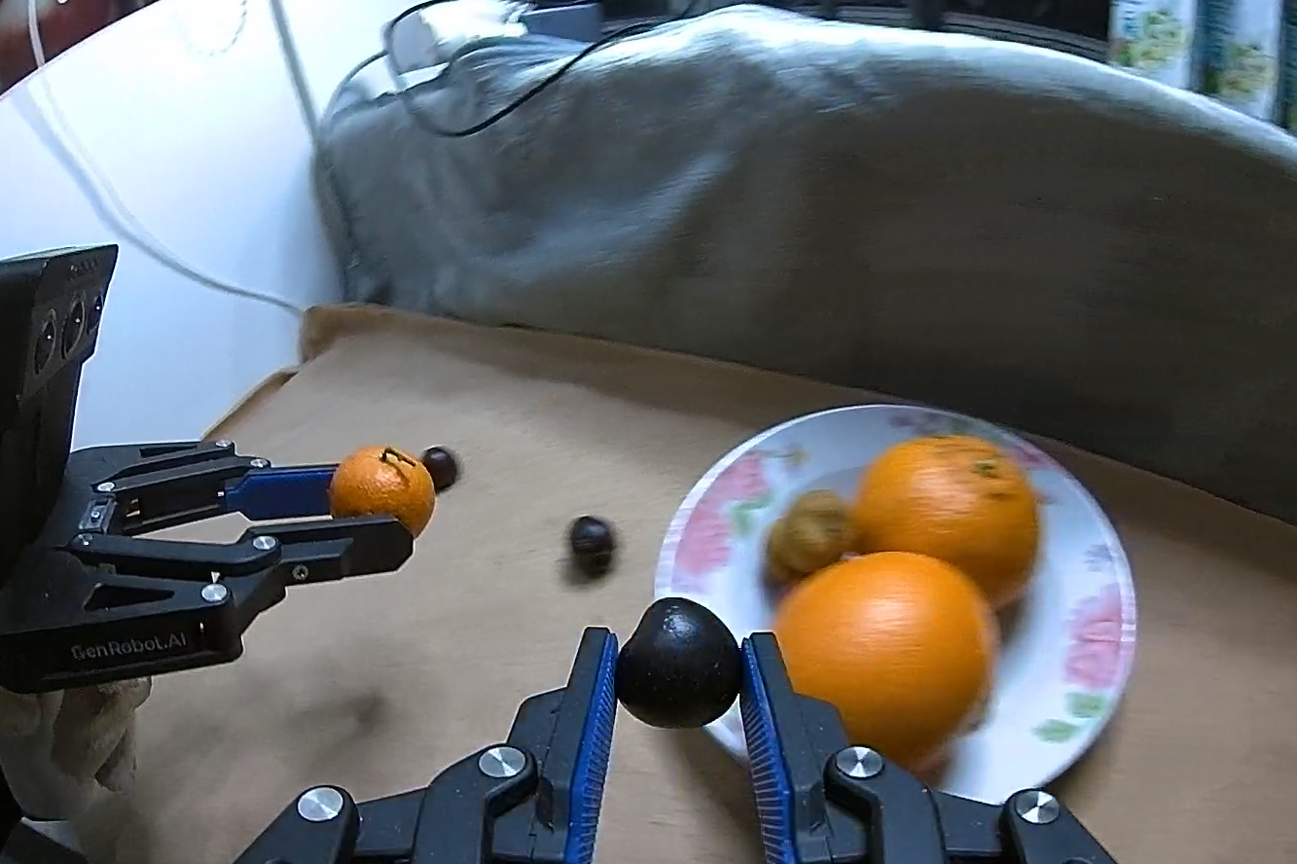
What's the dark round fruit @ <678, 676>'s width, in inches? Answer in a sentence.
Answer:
The real-world width of the dark round fruit @ <678, 676> is close to 0.9 in.
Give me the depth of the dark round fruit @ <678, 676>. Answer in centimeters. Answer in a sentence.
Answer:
From where the picture was taken, the dark round fruit @ <678, 676> is about 11.1 cm away.
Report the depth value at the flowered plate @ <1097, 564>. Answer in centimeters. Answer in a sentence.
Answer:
The flowered plate @ <1097, 564> has a depth from the camera of 18.5 cm.
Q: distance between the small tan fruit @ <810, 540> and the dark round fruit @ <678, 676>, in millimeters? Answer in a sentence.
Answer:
In the real scene, the small tan fruit @ <810, 540> and the dark round fruit @ <678, 676> are separated by 96 mm, point to point.
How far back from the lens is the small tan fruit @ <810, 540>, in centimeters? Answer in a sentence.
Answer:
The small tan fruit @ <810, 540> appears at a camera distance of 19.4 cm.
